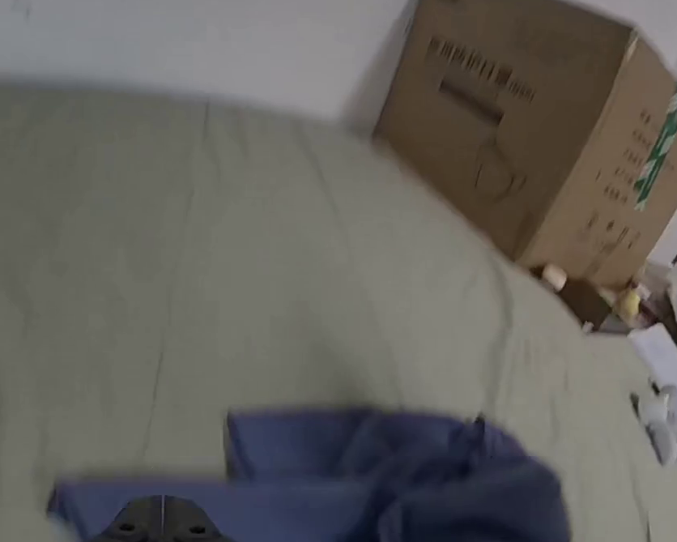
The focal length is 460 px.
Query: What's the camera's distance to pixel (527, 369)?
Result: 22.8 in
Query: Quick one: depth of pixel (220, 421)?
Result: 12.5 in
Query: Is the distance from the camera to pixel (477, 244) greater than the distance to pixel (329, 22)?
Result: nope
